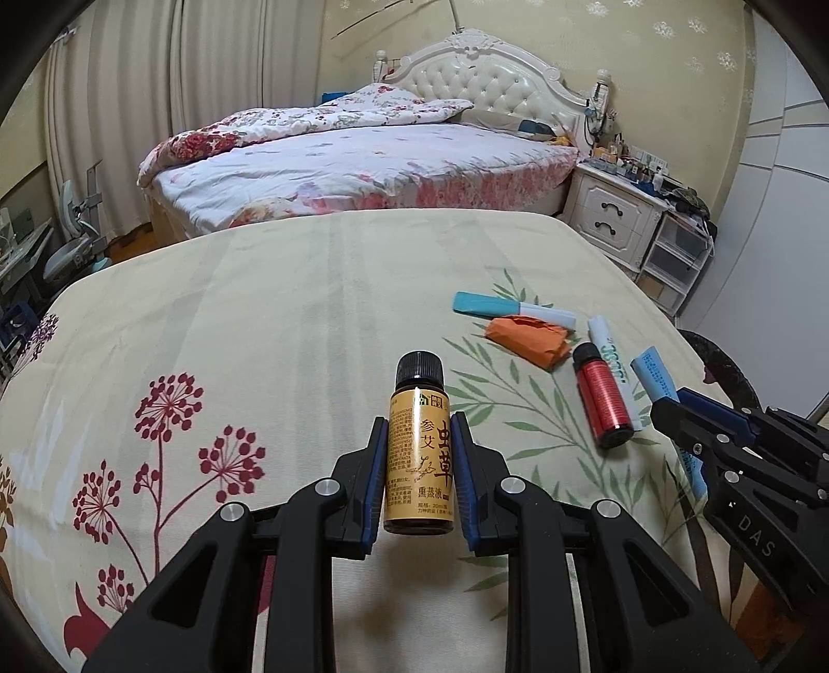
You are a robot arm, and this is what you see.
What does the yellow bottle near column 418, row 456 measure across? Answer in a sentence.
I'd estimate 21 millimetres.
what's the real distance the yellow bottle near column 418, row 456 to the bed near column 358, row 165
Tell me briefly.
approx 617 millimetres
